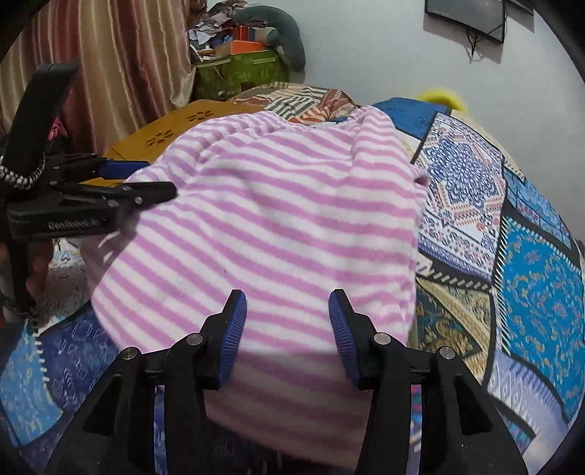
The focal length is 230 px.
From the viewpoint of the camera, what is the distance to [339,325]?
96mm

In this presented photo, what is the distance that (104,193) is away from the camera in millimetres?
114

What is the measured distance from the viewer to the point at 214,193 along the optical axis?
6.34 inches

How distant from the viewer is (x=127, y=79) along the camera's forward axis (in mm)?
822

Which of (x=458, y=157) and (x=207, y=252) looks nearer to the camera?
(x=207, y=252)

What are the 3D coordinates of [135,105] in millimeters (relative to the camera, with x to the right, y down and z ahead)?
(-907, -849, 965)

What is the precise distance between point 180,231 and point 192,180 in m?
0.055

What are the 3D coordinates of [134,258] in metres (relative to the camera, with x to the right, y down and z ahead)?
(-0.102, 0.010, 0.129)

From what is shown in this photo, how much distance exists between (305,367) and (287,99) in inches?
30.63

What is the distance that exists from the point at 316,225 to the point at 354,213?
0.079 ft

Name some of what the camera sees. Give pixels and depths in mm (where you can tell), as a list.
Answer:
- pants (285,205): 145 mm
- curtain (110,55)

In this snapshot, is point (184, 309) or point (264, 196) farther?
point (264, 196)

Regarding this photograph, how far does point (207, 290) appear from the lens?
0.405ft

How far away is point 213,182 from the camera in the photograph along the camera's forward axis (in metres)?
0.166

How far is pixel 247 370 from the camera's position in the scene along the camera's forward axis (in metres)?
0.094

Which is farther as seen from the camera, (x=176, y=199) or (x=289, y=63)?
(x=289, y=63)

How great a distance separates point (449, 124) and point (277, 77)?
1249 millimetres

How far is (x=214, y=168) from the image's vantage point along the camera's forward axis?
16.9 cm
